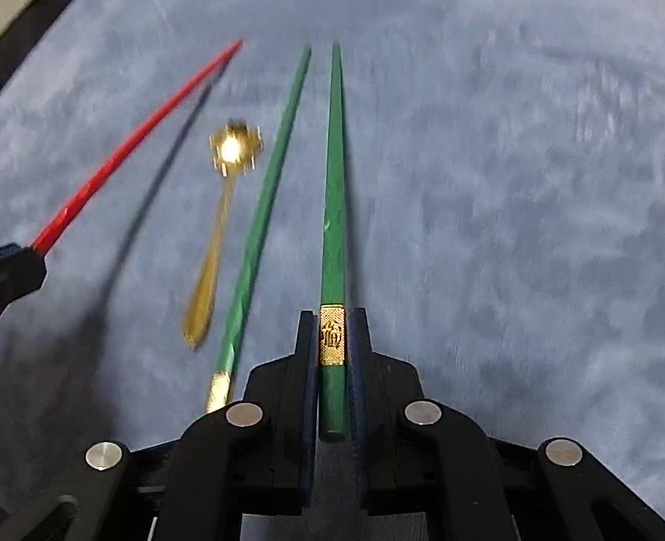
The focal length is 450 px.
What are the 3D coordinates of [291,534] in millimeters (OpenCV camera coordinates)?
(-16, 104, 156)

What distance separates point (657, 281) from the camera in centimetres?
16.5

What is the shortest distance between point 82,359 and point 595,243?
0.253 m

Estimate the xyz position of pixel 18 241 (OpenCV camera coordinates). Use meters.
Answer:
(-0.205, -0.013, 0.246)

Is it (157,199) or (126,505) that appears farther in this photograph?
(157,199)

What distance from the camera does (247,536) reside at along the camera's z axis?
0.518ft

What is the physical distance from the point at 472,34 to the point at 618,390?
0.217 meters

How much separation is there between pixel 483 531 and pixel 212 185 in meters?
0.215

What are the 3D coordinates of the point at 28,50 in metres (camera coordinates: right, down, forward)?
(-0.382, -0.259, 0.423)

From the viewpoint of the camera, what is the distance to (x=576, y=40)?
229 mm

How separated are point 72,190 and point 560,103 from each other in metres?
0.298

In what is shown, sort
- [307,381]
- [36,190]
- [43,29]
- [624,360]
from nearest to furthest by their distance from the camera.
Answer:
[307,381], [624,360], [36,190], [43,29]

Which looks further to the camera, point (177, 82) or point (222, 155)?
point (177, 82)

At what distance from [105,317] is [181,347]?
0.050 meters

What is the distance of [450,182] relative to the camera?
206 millimetres

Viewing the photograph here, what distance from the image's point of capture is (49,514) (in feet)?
0.164

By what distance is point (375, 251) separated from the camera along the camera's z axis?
199mm

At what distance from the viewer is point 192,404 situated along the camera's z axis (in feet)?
0.610

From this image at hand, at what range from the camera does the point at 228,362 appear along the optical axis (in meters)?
0.188

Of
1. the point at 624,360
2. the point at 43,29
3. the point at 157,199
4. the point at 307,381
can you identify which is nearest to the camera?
the point at 307,381

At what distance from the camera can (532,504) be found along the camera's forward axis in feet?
0.203

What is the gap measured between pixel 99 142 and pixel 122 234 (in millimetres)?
84

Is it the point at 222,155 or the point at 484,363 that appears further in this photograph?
the point at 222,155
